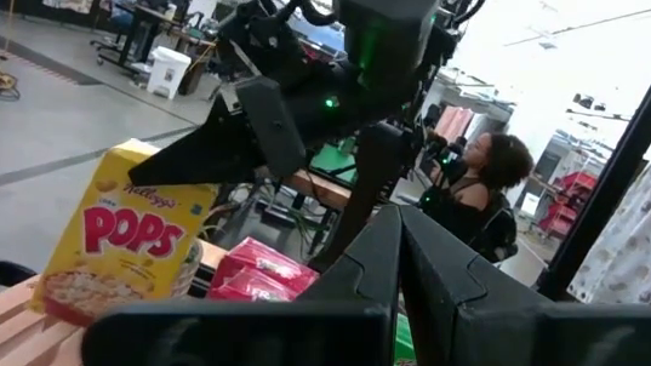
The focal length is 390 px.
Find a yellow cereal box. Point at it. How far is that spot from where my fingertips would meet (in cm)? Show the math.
Where the fingertips would meet: at (402, 224), depth ≈ 11.0 cm
Yellow cereal box: at (133, 227), depth ≈ 26.4 cm
Forward = object depth − fingertip depth = 26.4 − 11.0 = 15.4 cm
Right of the fingertips ≈ -16.7 cm
Down from the fingertips ≈ 2.9 cm
Straight-line distance = √(forward² + right² + down²) = √(15.4² + (-16.7)² + 2.9²) = 22.9 cm
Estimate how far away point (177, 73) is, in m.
4.735
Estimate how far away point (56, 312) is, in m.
0.280
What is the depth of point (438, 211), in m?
2.089
